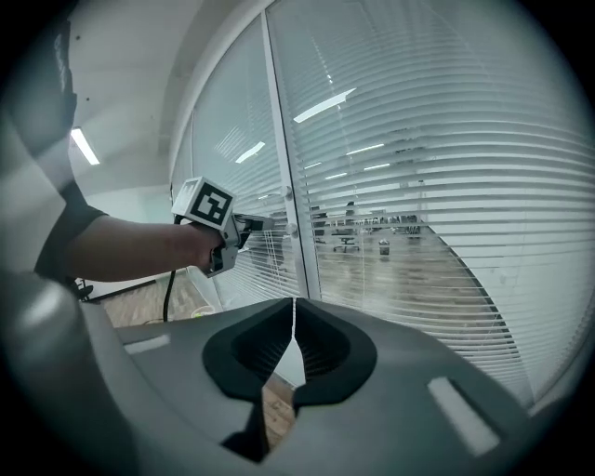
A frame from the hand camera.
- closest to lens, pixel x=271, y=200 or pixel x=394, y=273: Pixel x=394, y=273
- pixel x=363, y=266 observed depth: 25 centimeters
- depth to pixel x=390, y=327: 6 centimeters
